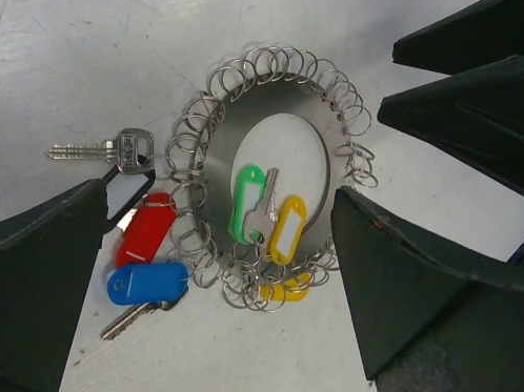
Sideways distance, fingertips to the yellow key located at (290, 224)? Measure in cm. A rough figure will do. 4 cm right
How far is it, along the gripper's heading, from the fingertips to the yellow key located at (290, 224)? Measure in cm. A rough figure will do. 5 cm
